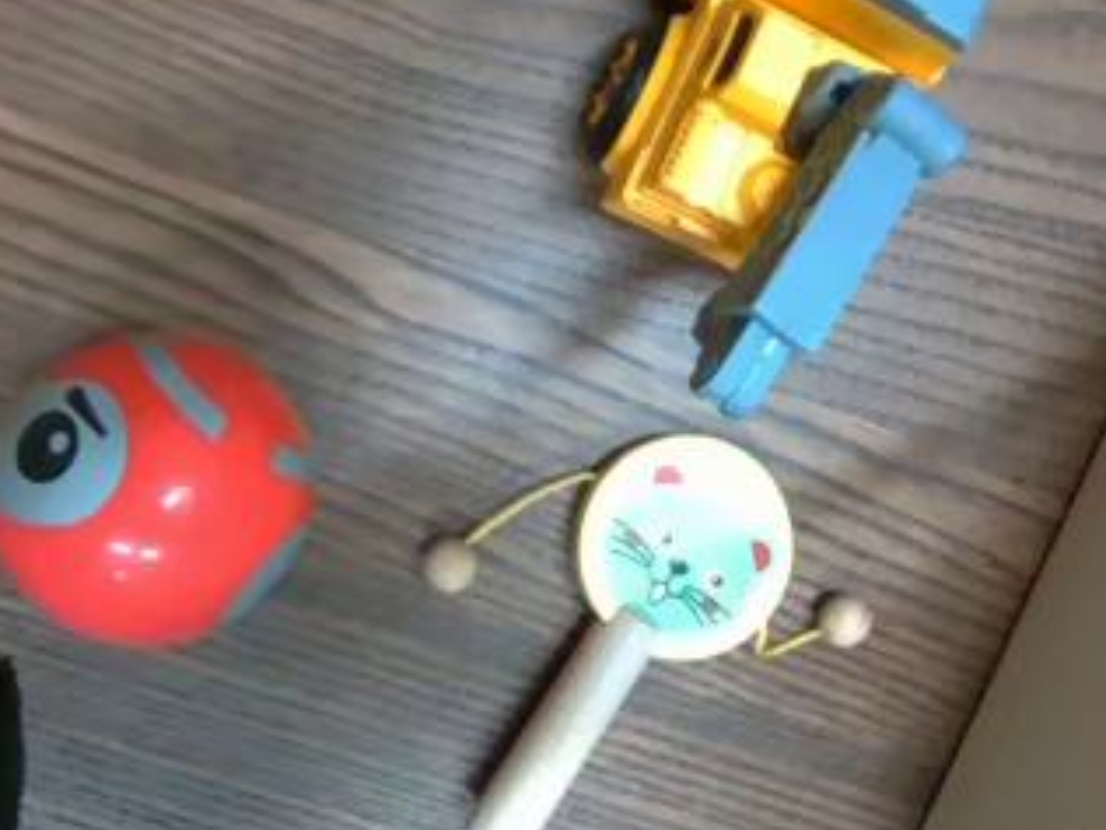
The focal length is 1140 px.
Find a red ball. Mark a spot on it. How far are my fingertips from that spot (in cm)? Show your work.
Where the fingertips would meet: at (578, 711), depth ~ 9.5 cm
Red ball: at (148, 481), depth ~ 19.7 cm
Forward = object depth - fingertip depth = 19.7 - 9.5 = 10.2 cm
Right of the fingertips ~ -7.6 cm
Down from the fingertips ~ -0.4 cm
Total distance = sqrt(forward**2 + right**2 + down**2) = sqrt(10.2**2 + (-7.6)**2 + (-0.4)**2) = 12.7 cm
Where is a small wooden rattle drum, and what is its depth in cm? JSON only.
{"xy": [666, 555], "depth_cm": 26.1}
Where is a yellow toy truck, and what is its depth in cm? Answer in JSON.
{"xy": [806, 64], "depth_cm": 21.7}
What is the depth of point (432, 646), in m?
0.26
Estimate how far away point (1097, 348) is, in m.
0.29
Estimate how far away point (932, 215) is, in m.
0.28
